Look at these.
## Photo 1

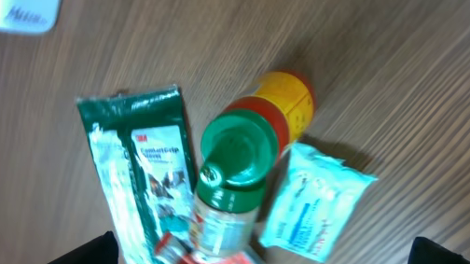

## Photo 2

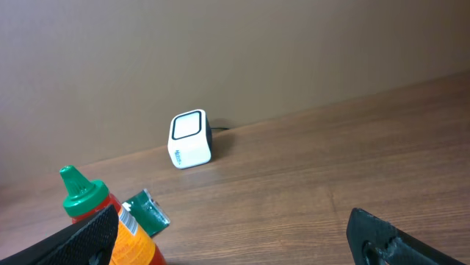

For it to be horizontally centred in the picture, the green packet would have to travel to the right.
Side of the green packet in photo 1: left.
